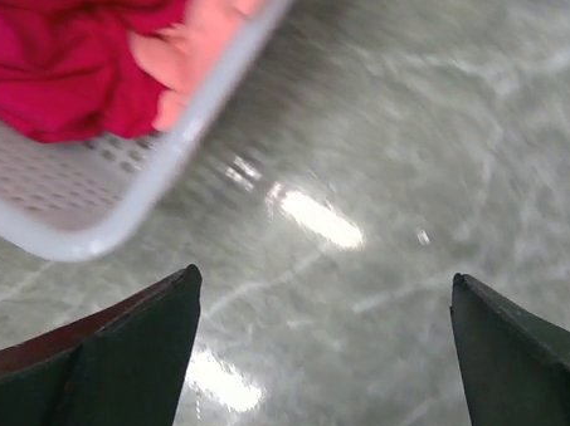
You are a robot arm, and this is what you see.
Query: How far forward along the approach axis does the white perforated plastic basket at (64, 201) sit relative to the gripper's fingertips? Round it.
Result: 0.09m
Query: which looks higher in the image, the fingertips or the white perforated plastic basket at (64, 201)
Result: the white perforated plastic basket at (64, 201)
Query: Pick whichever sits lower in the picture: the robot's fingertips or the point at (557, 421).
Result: the point at (557, 421)
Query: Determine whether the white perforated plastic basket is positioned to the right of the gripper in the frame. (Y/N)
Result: N
